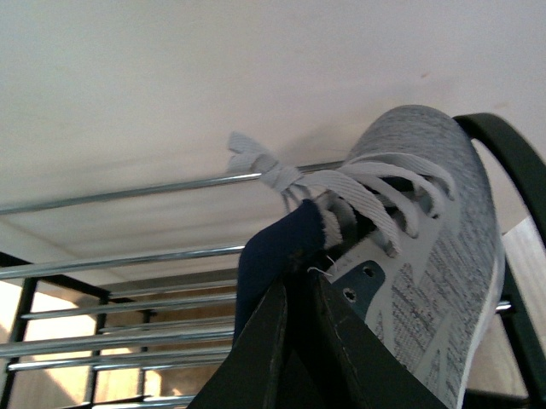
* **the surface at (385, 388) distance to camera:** 5.8 centimeters.
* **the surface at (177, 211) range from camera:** 40.1 centimeters.
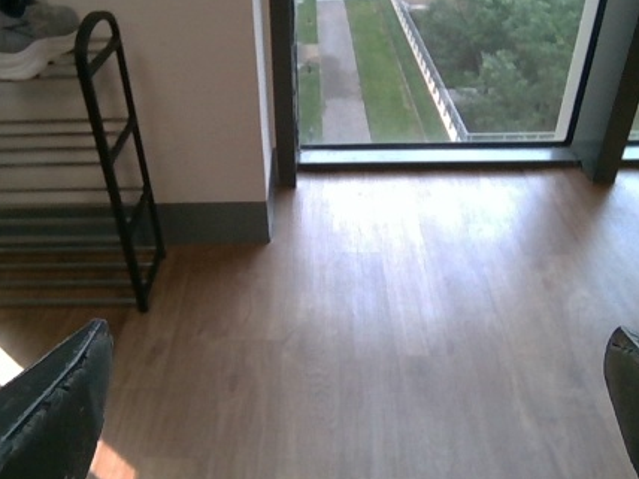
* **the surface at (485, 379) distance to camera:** 105.6 centimeters.
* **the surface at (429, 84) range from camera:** 151.0 centimeters.
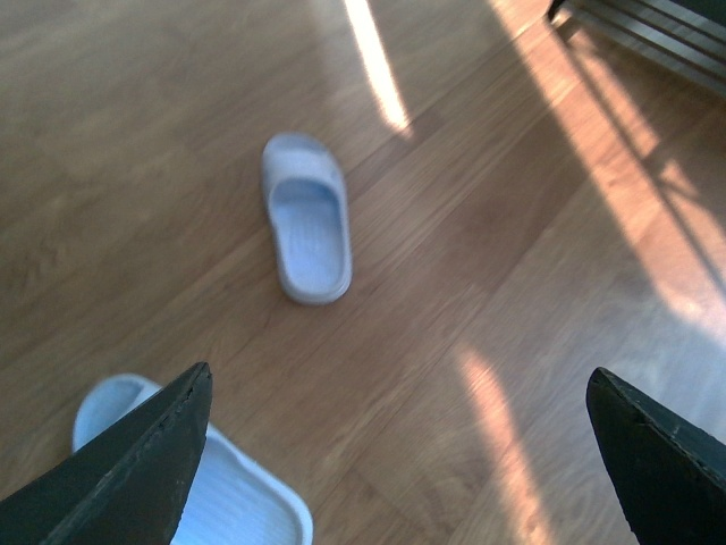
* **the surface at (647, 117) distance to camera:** 73.5 centimeters.
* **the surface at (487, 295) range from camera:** 53.7 centimeters.
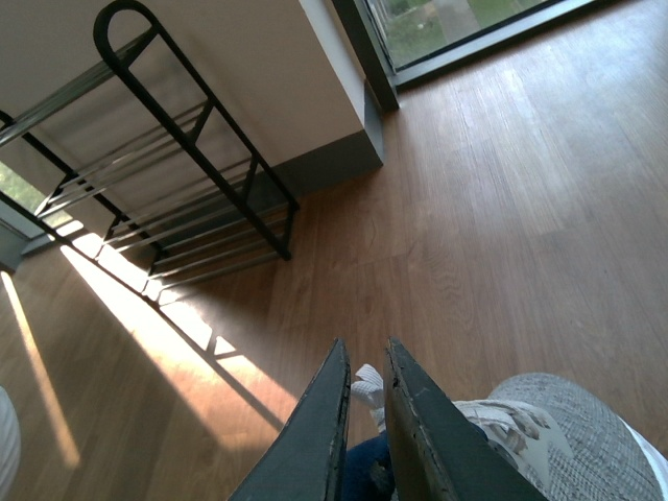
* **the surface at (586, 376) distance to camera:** 54.5 centimeters.
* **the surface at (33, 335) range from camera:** 133.2 centimeters.
